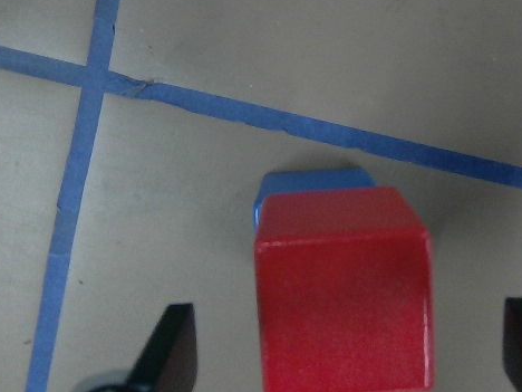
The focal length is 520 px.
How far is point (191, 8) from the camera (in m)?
0.228
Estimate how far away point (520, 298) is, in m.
0.141
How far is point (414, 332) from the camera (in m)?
0.145
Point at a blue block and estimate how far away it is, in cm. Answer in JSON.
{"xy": [334, 179], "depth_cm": 22.1}
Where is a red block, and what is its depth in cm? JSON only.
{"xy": [344, 290], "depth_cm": 14.3}
